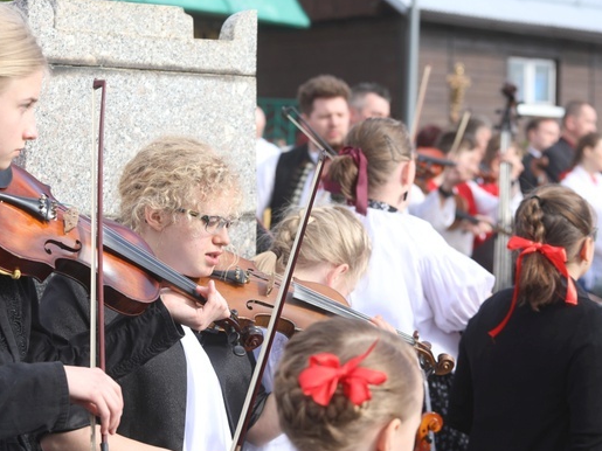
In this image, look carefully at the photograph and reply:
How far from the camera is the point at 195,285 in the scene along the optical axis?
2958mm

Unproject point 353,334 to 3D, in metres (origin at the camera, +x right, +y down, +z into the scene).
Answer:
(0.10, 0.21, 2.35)

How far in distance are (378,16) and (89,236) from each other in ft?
51.7

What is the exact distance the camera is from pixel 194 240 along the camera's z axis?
10.2ft

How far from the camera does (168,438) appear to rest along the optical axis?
2893 millimetres

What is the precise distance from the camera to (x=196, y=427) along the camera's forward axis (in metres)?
3.00

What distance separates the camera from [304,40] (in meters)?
19.4

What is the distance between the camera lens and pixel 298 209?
4.19 metres

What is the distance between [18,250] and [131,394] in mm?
586

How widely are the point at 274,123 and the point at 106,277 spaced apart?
11320 millimetres

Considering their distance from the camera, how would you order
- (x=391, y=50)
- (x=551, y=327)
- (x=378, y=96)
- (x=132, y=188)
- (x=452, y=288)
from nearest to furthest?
(x=132, y=188) < (x=551, y=327) < (x=452, y=288) < (x=378, y=96) < (x=391, y=50)

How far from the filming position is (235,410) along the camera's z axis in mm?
3104

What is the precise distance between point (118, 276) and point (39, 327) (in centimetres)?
23

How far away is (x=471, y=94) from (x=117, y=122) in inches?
592

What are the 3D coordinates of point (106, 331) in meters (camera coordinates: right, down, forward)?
(-0.45, 0.25, 2.80)

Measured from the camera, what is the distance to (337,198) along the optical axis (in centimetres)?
525

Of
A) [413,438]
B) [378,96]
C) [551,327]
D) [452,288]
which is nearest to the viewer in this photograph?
[413,438]

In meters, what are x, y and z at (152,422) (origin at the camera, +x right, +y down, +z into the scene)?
(-0.36, 0.48, 2.90)

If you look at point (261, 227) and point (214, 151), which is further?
point (261, 227)

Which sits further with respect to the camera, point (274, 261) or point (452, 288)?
point (452, 288)

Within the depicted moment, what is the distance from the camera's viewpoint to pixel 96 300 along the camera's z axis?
2.62m

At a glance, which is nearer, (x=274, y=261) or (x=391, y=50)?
(x=274, y=261)

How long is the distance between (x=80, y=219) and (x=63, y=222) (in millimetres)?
100
